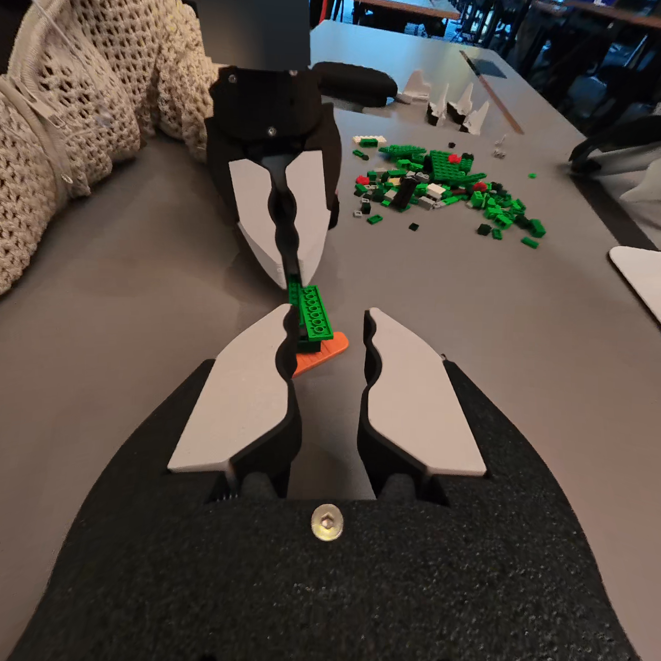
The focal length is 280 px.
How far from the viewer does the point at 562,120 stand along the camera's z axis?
2.283ft

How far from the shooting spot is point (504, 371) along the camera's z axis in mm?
199

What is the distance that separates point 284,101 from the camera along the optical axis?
184 mm

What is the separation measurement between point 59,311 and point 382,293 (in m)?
0.232

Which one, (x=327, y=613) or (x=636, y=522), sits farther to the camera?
(x=636, y=522)

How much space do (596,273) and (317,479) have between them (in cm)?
33.7

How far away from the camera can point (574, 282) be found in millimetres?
268

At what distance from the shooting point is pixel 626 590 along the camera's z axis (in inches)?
5.21

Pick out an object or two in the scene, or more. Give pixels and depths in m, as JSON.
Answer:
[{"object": "held plates", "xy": [314, 314], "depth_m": 0.183}]

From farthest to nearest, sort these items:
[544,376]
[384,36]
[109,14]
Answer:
[384,36]
[109,14]
[544,376]

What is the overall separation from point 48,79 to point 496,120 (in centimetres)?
78.2

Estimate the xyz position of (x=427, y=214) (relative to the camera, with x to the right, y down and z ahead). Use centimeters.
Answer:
(10.8, -13.0, 31.1)

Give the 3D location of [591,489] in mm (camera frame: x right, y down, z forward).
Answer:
(149, 90, 158)

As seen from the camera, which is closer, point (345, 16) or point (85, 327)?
point (85, 327)

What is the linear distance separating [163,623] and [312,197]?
20.1cm

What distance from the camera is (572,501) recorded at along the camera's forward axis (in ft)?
0.502

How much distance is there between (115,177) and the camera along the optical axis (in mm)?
285

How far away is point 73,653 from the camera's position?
3.6cm
